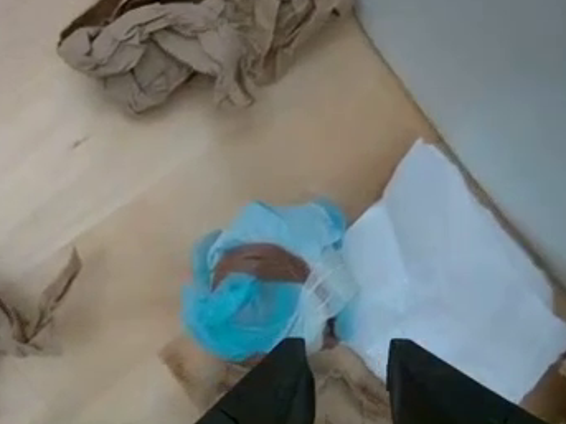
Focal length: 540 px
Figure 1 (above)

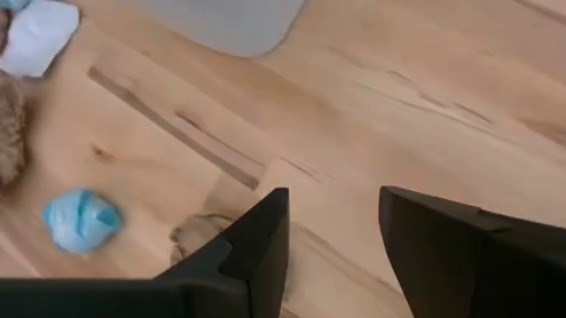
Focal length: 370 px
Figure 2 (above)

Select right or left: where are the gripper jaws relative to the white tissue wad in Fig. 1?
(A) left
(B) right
(A)
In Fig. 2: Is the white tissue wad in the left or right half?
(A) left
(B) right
(A)
